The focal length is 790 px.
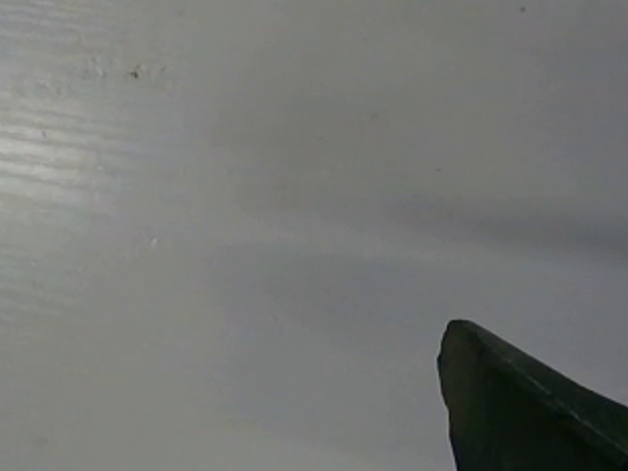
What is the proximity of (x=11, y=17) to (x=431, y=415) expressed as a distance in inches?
6.88

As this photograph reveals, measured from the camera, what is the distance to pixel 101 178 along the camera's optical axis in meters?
0.23

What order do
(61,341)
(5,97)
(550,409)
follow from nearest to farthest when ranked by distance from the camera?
(550,409) → (5,97) → (61,341)

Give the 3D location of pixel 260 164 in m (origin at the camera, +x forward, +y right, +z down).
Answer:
(0.229, -0.016, -0.021)

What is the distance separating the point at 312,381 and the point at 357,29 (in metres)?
0.11

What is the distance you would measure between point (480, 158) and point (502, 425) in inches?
4.87

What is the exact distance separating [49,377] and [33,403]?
0.01 m

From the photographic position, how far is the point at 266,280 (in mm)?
241

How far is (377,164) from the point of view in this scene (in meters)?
0.23

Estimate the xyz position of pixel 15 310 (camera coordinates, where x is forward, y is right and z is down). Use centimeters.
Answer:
(24.4, -9.5, 2.4)

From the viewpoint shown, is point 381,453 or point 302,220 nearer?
point 302,220

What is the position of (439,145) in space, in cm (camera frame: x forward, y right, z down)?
(22.7, 3.5, -2.5)

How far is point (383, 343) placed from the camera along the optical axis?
247 millimetres

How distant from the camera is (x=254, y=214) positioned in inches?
9.20

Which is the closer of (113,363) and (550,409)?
(550,409)

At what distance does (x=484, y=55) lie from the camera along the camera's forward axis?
0.717 feet

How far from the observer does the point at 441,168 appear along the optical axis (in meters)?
0.23

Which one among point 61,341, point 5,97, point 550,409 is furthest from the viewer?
point 61,341

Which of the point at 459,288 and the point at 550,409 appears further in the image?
the point at 459,288

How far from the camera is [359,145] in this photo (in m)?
0.23

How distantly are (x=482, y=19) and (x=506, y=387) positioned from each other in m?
0.13

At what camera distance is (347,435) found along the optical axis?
259 millimetres

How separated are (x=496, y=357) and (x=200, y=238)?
131mm
